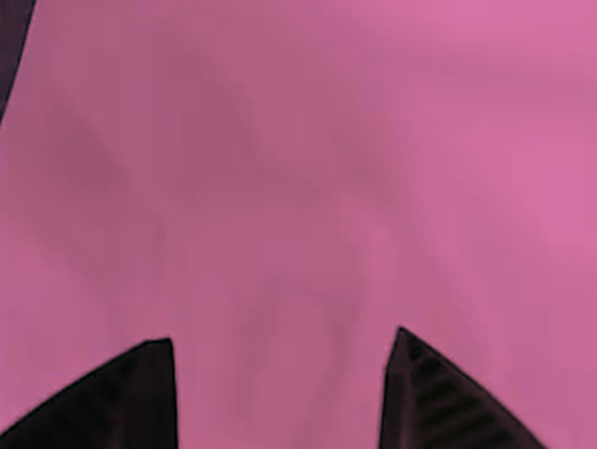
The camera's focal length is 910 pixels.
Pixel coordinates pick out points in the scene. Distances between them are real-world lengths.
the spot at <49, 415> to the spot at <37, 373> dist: 65 millimeters
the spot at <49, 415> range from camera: 111 millimeters
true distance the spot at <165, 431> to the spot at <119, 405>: 11 millimeters
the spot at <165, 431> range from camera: 124 millimeters
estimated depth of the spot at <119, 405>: 115 millimeters
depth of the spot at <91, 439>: 108 millimeters
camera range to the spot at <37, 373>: 173 millimeters
